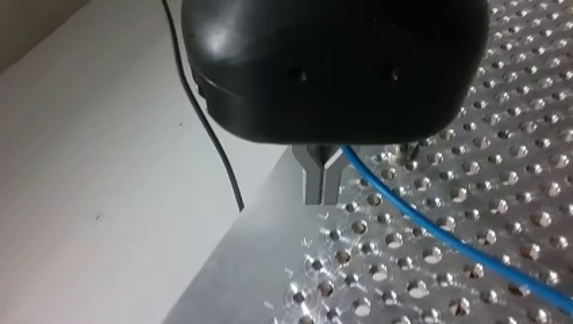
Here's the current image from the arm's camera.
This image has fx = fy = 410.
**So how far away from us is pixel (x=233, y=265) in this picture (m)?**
0.234 meters.

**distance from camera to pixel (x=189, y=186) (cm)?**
119.9 centimeters.

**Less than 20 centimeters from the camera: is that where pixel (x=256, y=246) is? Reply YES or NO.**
NO.

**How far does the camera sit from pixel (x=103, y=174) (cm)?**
132.2 centimeters.

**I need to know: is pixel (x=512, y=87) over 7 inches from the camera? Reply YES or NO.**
YES.

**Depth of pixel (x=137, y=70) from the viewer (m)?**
1.666 meters.

